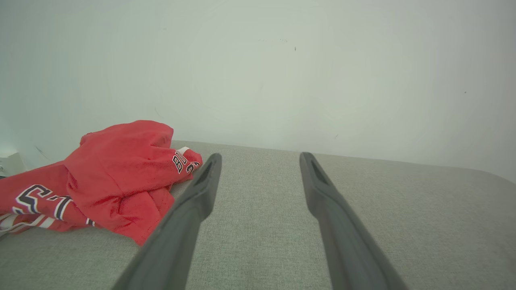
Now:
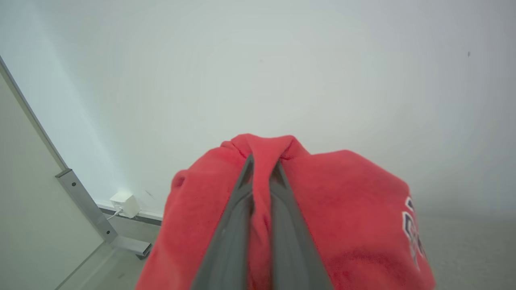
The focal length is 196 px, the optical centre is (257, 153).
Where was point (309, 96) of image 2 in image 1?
[204, 47]
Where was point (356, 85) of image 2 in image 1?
[235, 43]
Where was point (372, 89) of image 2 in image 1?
[245, 48]
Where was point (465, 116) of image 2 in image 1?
[300, 73]
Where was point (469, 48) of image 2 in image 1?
[300, 29]
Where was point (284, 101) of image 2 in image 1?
[185, 49]
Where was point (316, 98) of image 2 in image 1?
[209, 50]
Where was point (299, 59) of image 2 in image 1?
[197, 18]
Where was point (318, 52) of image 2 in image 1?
[210, 15]
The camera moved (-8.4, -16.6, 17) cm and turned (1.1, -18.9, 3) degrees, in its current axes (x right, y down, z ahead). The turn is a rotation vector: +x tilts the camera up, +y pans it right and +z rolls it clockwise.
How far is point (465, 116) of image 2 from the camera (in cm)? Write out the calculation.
Match in image 1: (300, 73)
Lens distortion: too large to triangulate
Estimated depth ≈ 33.2 cm
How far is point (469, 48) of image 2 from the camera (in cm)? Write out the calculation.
Match in image 1: (300, 29)
Lens distortion: too large to triangulate
Estimated depth ≈ 29.4 cm
